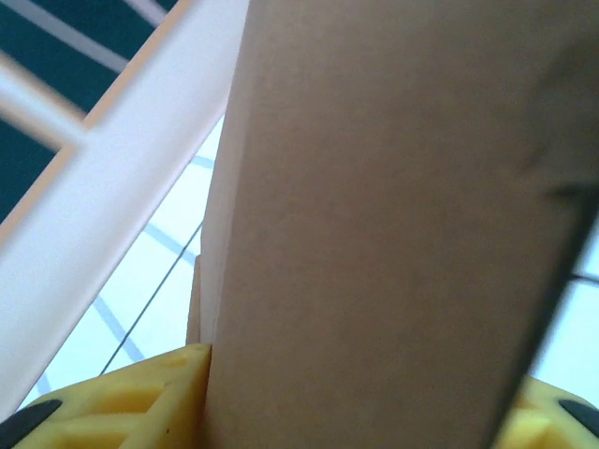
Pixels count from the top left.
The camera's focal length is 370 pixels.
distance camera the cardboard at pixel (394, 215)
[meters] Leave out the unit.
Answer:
0.058
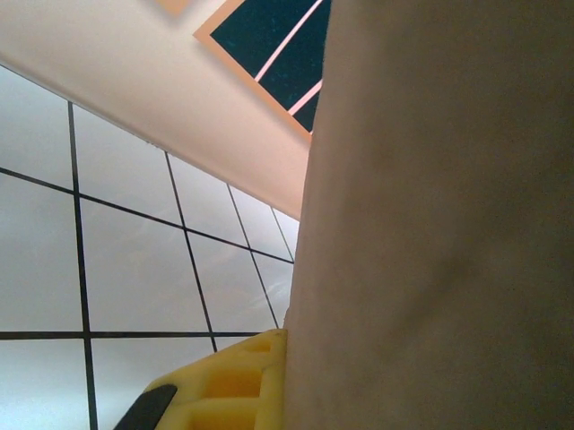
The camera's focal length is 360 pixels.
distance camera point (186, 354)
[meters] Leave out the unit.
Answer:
0.244
